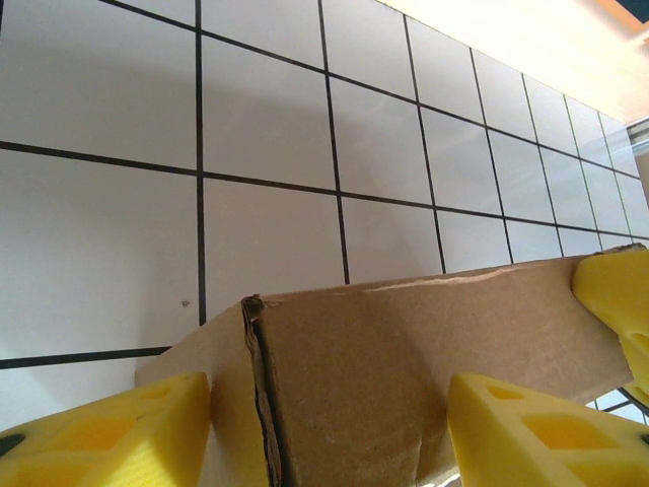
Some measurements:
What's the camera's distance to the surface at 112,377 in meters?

0.189 m

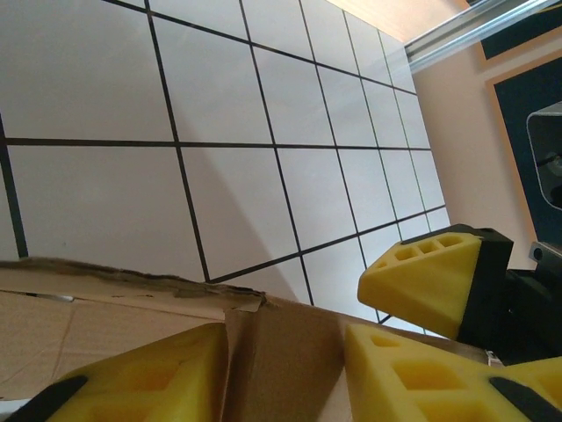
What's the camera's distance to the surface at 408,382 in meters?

0.071 m

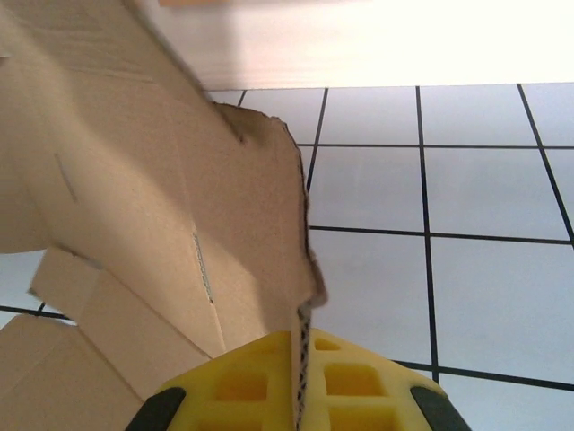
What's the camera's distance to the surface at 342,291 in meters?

0.256 m

